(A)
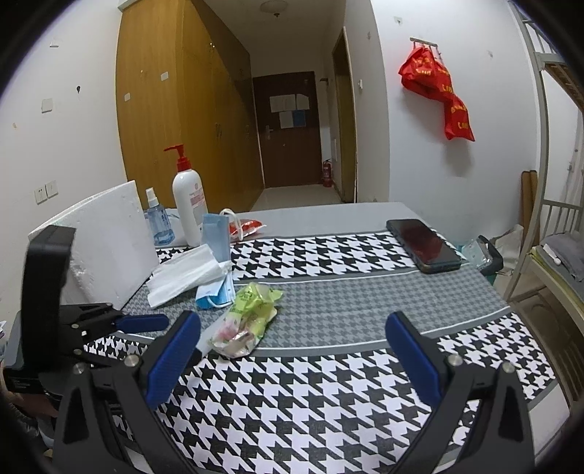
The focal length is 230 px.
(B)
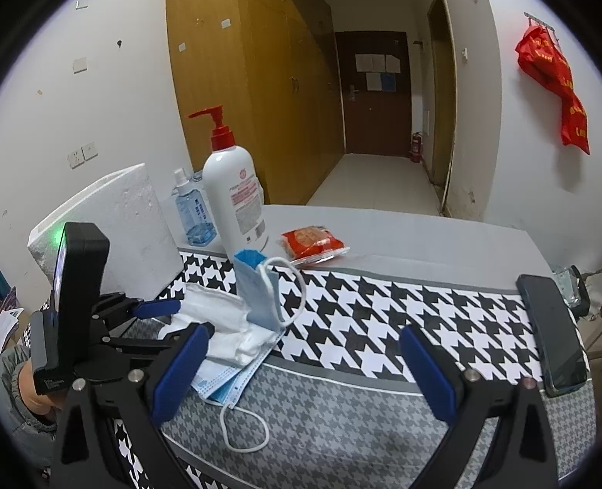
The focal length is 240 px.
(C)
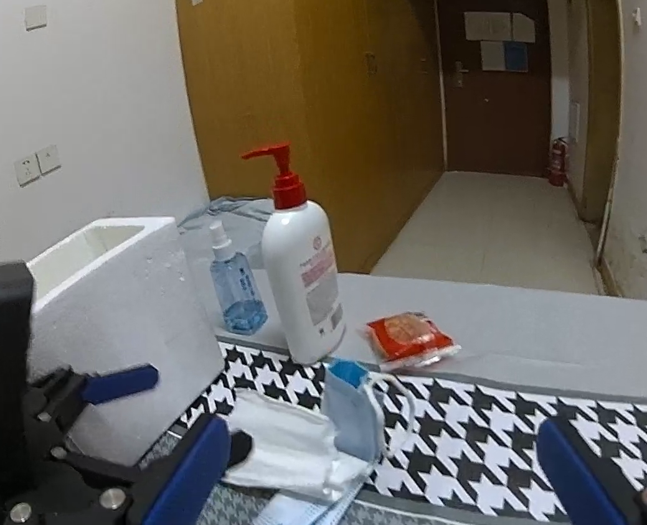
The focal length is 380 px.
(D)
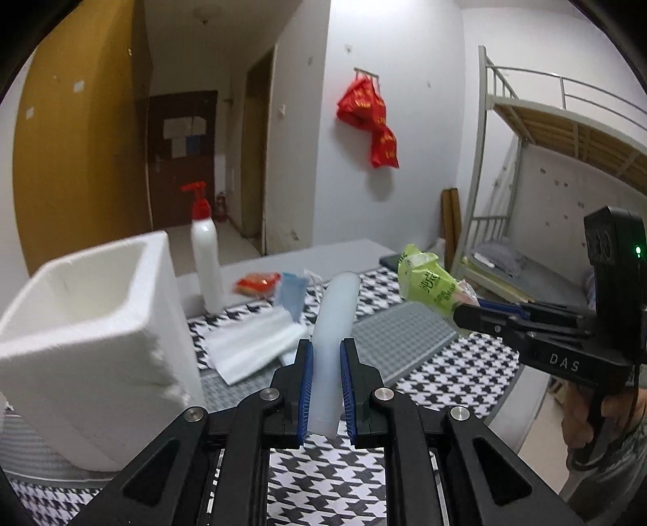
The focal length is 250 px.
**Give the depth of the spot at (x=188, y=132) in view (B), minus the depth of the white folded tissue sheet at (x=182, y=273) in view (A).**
42 inches

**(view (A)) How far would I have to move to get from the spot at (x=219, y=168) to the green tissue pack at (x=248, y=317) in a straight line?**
77 inches

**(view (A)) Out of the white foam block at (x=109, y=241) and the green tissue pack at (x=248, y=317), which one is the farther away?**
the white foam block

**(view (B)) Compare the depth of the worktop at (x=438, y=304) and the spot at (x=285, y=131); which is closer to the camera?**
the worktop at (x=438, y=304)

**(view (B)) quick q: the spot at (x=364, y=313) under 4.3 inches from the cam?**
nope

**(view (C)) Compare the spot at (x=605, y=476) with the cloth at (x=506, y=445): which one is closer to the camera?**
the spot at (x=605, y=476)

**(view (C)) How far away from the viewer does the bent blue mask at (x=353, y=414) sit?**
8 inches

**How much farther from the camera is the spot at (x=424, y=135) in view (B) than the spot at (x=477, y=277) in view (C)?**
31 inches

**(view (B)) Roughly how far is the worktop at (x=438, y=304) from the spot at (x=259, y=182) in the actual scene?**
53 inches

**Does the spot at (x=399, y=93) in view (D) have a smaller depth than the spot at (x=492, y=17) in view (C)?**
yep

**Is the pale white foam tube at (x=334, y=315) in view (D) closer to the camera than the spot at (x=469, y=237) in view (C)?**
yep

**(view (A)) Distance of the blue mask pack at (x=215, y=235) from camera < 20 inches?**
yep

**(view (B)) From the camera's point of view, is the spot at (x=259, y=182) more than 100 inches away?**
nope

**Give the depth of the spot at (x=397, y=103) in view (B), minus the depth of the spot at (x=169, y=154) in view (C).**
51 inches

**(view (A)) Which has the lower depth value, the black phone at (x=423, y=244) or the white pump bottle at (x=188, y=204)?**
the black phone

